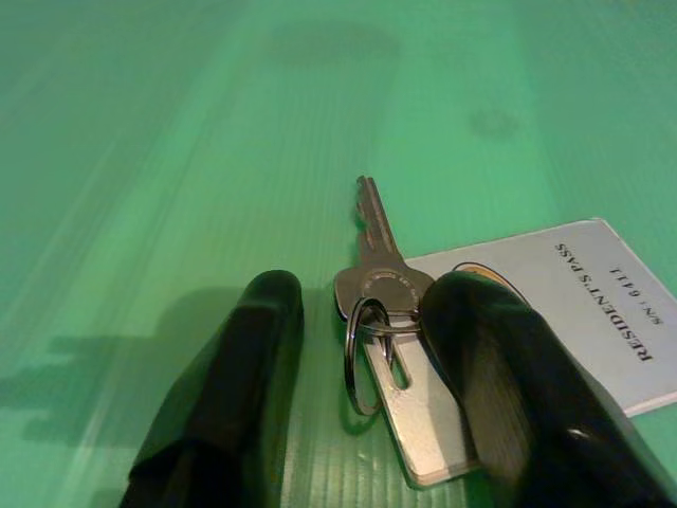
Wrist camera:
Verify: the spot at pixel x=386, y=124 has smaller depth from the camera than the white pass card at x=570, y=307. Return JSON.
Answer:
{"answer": false}
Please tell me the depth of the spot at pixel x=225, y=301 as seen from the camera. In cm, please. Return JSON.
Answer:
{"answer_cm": 11.7}
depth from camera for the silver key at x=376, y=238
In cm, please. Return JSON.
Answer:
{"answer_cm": 12.3}
